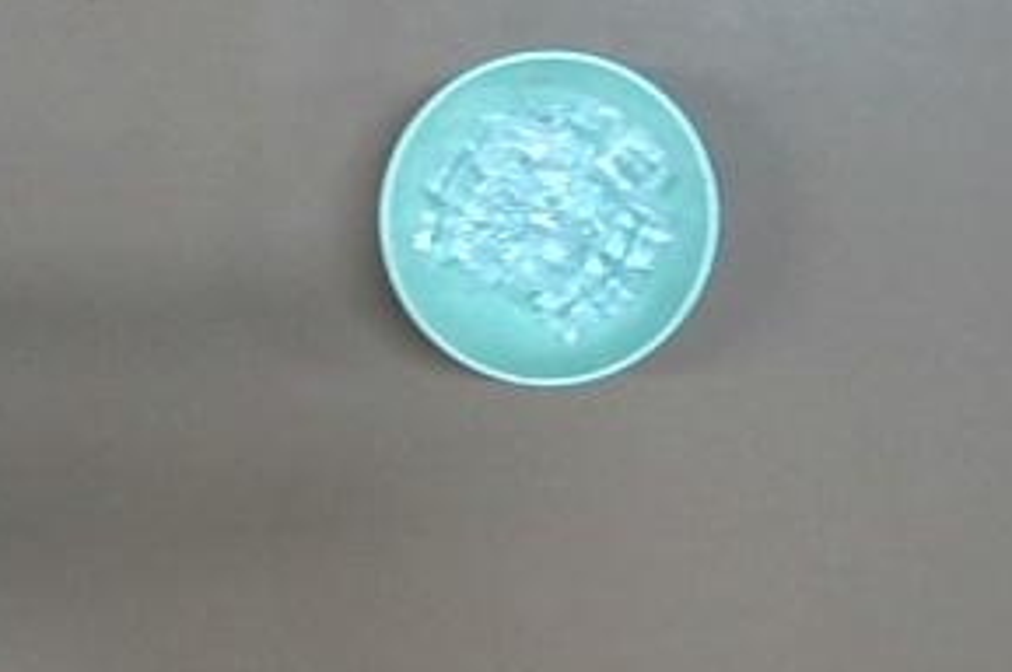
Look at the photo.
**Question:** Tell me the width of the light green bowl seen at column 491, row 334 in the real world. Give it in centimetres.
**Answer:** 13.8 centimetres

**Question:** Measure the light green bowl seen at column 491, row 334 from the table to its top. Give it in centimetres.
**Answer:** 4.3 centimetres

